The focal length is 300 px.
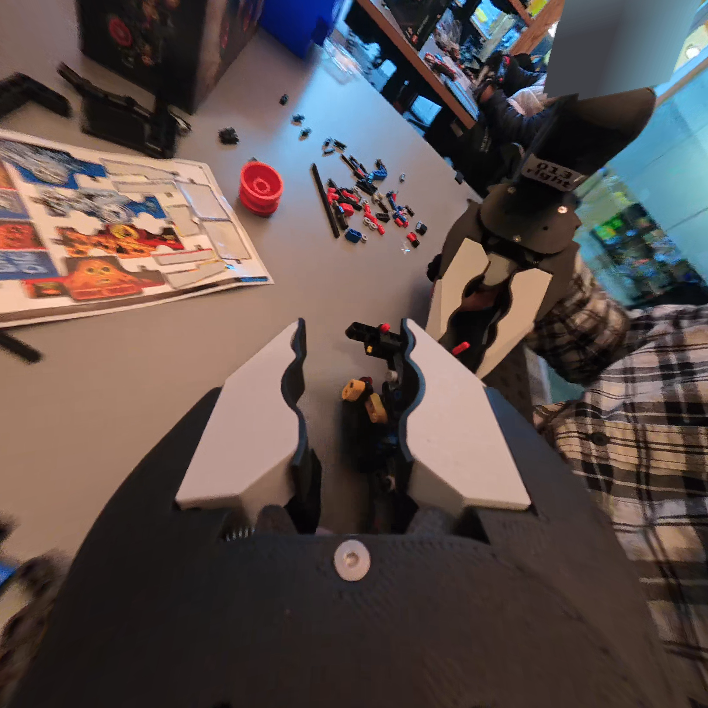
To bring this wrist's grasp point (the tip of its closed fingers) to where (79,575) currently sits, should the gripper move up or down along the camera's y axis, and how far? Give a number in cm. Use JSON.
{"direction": "down", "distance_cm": 5.3}

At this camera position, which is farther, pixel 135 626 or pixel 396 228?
pixel 396 228

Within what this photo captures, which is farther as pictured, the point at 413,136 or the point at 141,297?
the point at 413,136

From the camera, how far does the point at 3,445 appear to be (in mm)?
109

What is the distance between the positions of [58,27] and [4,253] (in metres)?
0.198

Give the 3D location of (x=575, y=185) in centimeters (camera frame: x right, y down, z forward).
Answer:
(15.6, -11.8, 20.9)

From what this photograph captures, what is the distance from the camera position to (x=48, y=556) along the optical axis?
0.104 meters

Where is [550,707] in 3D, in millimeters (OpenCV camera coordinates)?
(24, 43, 36)

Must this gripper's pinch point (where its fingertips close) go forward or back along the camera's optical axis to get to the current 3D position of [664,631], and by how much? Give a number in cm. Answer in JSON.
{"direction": "forward", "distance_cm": 2.8}

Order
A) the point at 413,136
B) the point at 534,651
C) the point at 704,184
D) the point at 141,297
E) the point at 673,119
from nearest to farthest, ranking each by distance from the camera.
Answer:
the point at 534,651, the point at 141,297, the point at 413,136, the point at 704,184, the point at 673,119

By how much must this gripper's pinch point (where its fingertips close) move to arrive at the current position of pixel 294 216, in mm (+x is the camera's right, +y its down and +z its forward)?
(-52, -104, 106)

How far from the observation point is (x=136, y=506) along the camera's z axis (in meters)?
0.061

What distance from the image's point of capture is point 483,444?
74 mm

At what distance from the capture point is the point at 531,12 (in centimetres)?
188.0

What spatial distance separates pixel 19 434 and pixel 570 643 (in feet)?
0.566

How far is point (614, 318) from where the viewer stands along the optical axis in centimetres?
35.3

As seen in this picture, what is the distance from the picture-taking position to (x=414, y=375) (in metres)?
0.100

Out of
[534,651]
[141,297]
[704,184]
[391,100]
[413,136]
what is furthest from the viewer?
[704,184]

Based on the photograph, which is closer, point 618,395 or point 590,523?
point 590,523

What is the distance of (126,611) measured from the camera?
44 millimetres

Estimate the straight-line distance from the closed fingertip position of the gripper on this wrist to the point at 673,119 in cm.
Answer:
417.7

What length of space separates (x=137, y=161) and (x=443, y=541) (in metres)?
0.261

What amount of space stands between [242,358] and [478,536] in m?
0.152

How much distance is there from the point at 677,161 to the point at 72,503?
145.53 inches

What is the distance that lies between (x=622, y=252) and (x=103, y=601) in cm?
514.8

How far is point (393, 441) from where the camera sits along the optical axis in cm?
16.3

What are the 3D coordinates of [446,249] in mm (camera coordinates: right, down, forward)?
(72, -81, 231)
